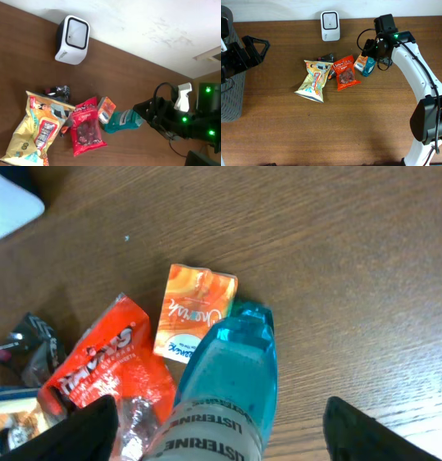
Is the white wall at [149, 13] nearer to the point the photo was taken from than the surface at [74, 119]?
No.
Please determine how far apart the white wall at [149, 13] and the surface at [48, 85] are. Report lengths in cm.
38.5cm.
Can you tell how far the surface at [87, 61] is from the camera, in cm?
68.0cm.
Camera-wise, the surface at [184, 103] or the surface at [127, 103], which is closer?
The surface at [184, 103].
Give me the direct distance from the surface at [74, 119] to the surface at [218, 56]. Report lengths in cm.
74.0cm.
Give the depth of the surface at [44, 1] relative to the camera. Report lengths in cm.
56.0cm.
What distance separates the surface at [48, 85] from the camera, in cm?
55.0cm.
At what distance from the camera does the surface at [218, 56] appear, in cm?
94.6cm.
